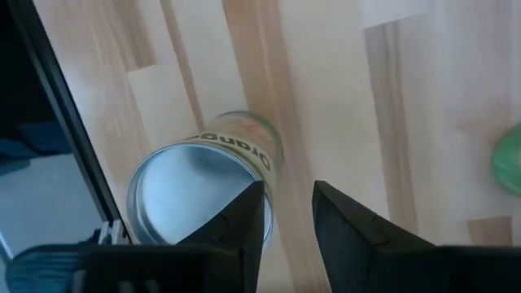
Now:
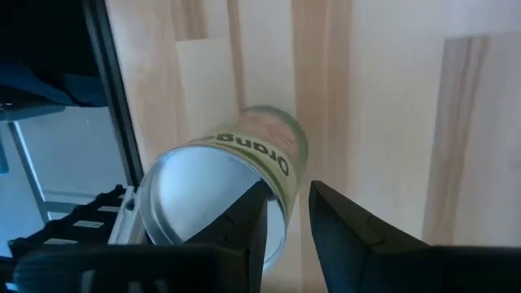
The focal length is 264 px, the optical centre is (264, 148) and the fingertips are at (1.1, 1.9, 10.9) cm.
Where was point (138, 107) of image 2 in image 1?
[100, 139]
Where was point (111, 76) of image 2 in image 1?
[68, 115]
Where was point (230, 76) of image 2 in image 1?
[184, 95]
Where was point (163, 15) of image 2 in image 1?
[110, 49]
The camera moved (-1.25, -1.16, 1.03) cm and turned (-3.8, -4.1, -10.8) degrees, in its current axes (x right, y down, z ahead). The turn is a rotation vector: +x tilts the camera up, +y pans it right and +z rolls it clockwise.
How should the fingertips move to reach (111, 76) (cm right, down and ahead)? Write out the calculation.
Match in image 1: (68, 115)
Lens distortion: small
Without the rotation = (68, 115) rotated by (3.8, 4.1, 10.8) degrees = (104, 66)
Disparity in y = 66 − 76 = -10 px
Pixels from centre = 66 − 148 = -82 px
Depth = (focal length × move down − pixels from centre × move ahead) ÷ disparity = (264 × (-1.16) − (-82) × 1.03) ÷ (-10) = (-306.24 − (-84.46)) ÷ (-10) = -221.78 ÷ (-10) = 22.2 cm
Right of the camera ≈ -13.0 cm
Down from the camera ≈ -6.2 cm
From the fingertips = (right, down, depth) − fingertips = (-13.0, -6.2, 22.2) − (1.1, 1.9, 10.9) = (-14.1, -8.1, 11.3) cm
Between the fingers? no
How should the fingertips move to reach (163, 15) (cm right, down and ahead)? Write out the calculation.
Match in image 1: (110, 49)
Lens distortion: small
Without the rotation = (110, 49) rotated by (3.8, 4.1, 10.8) degrees = (152, 7)
Disparity in x = 152 − 163 = -11 px
Pixels from centre = 152 − 264 = -112 px
Depth = (focal length × move right − pixels from centre × move ahead) ÷ disparity = (264 × (-1.25) − (-112) × 1.03) ÷ (-11) = (-330 − (-115.36)) ÷ (-11) = -214.64 ÷ (-11) = 19.5 cm
Right of the camera ≈ -7.6 cm
Down from the camera ≈ -10.0 cm
From the fingertips = (right, down, depth) − fingertips = (-7.6, -10.0, 19.5) − (1.1, 1.9, 10.9) = (-8.7, -11.9, 8.6) cm
Between the fingers? no
